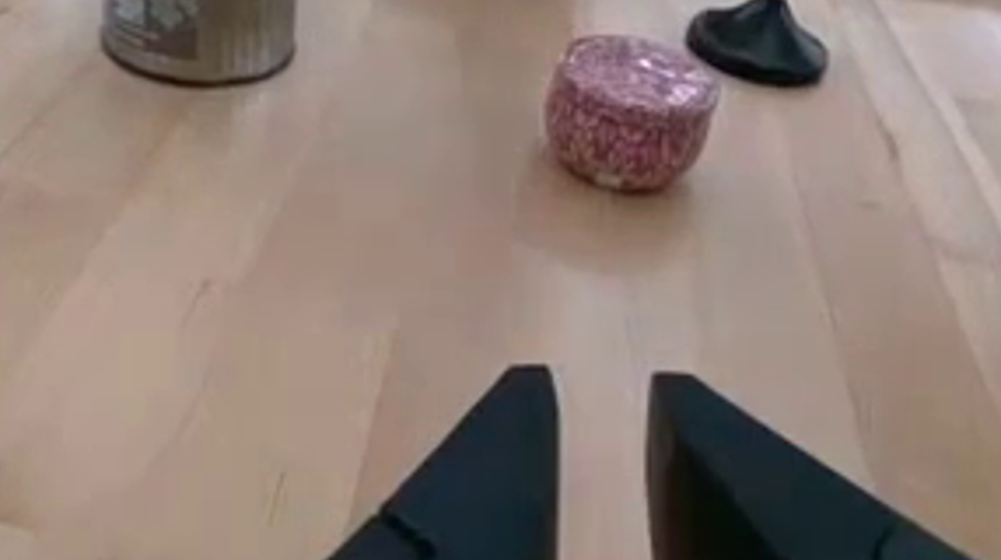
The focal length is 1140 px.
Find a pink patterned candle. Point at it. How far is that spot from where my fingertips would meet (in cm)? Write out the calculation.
Where the fingertips would meet: at (615, 420), depth ≈ 10.9 cm
Pink patterned candle: at (631, 89), depth ≈ 41.2 cm
Ahead = object depth - fingertip depth = 41.2 - 10.9 = 30.3 cm
Right of the fingertips ≈ 3.5 cm
Down from the fingertips ≈ -6.8 cm
Distance = sqrt(ahead^2 + right^2 + down^2) = sqrt(30.3^2 + 3.5^2 + (-6.8)^2) = 31.3 cm
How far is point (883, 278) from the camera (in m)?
0.411
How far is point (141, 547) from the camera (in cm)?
26.1
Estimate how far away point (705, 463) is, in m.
0.085
